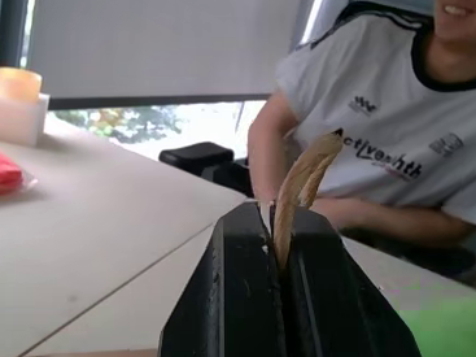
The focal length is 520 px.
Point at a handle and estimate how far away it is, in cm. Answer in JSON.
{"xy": [301, 178], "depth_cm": 8.1}
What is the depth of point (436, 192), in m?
0.886
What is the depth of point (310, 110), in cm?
91.8
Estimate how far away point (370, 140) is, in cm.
89.5
